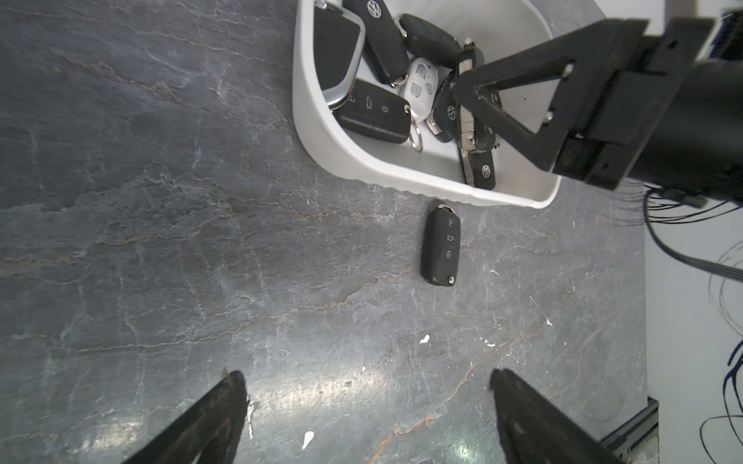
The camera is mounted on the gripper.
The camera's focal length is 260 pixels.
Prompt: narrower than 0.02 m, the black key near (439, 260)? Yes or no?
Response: No.

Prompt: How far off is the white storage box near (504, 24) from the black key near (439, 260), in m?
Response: 0.208 m.

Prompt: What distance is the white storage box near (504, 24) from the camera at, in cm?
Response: 23.5 cm.

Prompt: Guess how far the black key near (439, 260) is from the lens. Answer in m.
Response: 0.225 m.

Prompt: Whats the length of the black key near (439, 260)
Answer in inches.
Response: 2.7 in.

